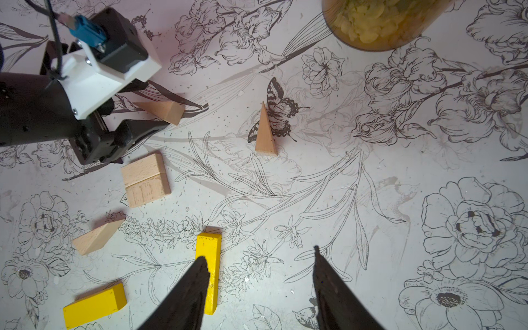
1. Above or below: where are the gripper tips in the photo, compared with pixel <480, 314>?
In the photo, the gripper tips are above pixel <480, 314>.
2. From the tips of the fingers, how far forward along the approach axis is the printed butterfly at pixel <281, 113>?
Approximately 19.5 cm.
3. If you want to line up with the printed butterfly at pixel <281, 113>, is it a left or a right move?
It's right for the printed butterfly at pixel <281, 113>.
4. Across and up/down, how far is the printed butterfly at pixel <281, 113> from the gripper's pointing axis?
Go 2.7 cm to the right and 2.9 cm up.
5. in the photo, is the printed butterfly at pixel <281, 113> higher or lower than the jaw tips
The printed butterfly at pixel <281, 113> is higher in the photo.
